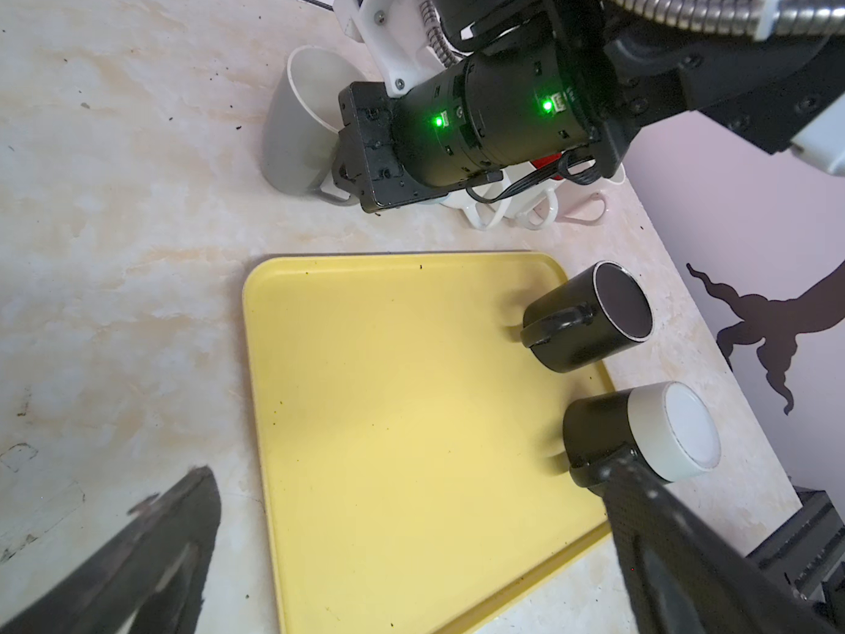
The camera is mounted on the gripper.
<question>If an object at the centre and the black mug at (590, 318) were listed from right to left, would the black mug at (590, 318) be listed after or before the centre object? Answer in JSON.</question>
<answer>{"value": "before"}</answer>
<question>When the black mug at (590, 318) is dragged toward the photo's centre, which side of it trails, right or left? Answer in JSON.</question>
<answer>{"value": "right"}</answer>
